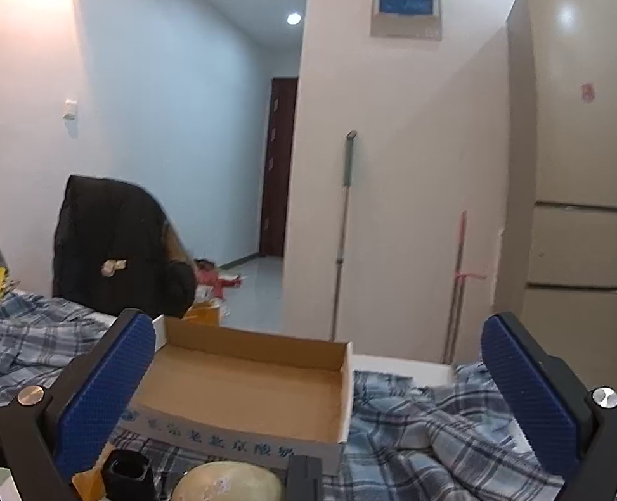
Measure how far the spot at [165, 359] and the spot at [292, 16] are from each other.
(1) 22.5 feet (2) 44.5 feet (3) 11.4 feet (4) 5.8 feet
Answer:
(3) 11.4 feet
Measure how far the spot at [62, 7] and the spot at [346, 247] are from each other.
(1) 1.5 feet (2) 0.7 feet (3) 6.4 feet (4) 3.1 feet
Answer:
(3) 6.4 feet
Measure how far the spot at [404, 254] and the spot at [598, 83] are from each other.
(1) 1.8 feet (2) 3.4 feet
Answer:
(2) 3.4 feet
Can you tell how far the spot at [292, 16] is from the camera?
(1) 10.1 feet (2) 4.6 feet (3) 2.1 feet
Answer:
(1) 10.1 feet
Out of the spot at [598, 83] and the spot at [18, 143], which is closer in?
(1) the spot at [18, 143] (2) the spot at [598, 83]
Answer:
(2) the spot at [598, 83]
